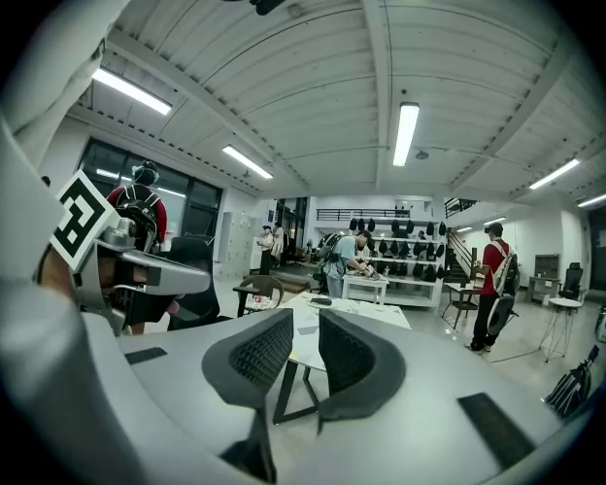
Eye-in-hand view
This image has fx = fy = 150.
The distance between the lens and pixel x=332, y=292 is 2.07 m.
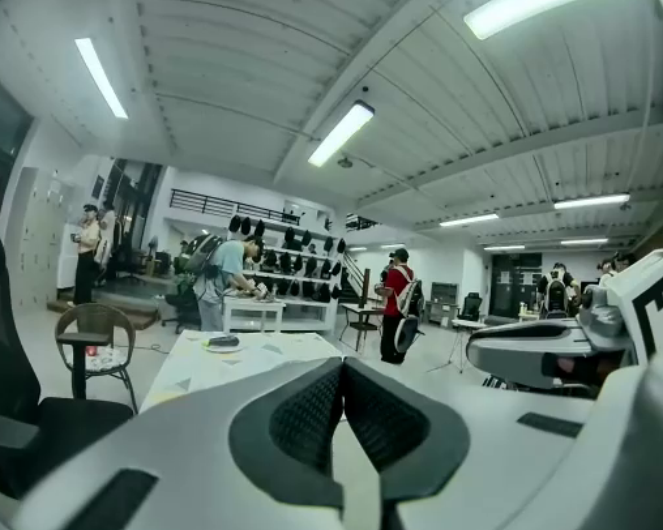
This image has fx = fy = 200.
The distance between the lens and pixel x=516, y=202 is 2.74 m.
